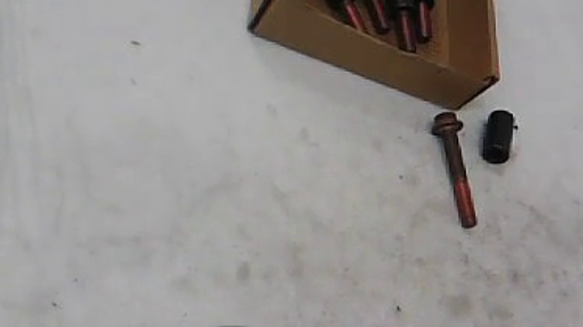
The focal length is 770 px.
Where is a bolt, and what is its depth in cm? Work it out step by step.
Location: (457, 167)
Endpoints: (444, 112), (462, 226)
Apparent size = sqrt((462 - 444)^2 + (226 - 112)^2) = 115 px
Actual size ≈ 7.2 cm
Distance from the camera = focal length * actual size / apparent size = 770 * 7.2 / 115 = 48.2 cm
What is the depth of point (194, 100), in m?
0.400
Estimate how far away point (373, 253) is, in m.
0.415
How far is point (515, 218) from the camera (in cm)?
48.7
